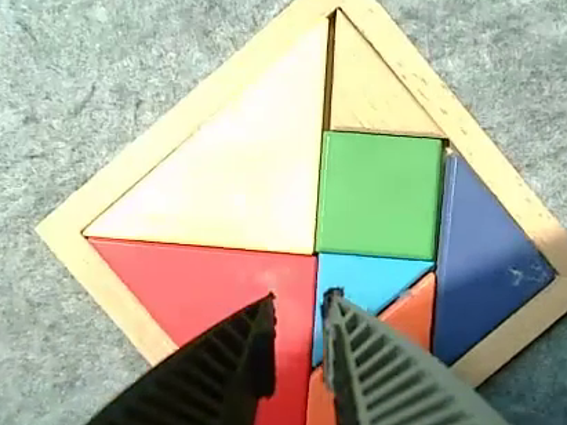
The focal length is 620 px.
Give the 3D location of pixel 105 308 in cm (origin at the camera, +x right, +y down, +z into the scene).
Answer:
(-5.3, 2.9, 18.8)

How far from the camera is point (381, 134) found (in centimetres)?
18.3

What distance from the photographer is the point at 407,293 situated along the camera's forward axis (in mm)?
184

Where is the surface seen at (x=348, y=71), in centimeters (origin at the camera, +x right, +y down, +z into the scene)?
(1.9, -4.1, 18.2)

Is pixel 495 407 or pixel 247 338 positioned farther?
pixel 495 407

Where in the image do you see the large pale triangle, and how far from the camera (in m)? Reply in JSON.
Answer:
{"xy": [231, 170], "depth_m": 0.184}

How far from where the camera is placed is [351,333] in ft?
0.39

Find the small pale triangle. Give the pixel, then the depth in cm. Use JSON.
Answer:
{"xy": [367, 94], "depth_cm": 18.2}

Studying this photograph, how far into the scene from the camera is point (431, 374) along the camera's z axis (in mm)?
102

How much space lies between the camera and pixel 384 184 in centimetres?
18.2

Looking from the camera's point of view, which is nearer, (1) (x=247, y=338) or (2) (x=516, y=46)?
(1) (x=247, y=338)

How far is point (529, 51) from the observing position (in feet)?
0.61

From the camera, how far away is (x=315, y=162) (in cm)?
18.3

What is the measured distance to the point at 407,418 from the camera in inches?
3.61

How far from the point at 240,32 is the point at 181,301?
8.3 centimetres

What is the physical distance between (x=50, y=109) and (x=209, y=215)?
0.06 meters

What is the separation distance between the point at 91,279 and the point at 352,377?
109 millimetres

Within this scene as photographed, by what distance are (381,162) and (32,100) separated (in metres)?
0.11
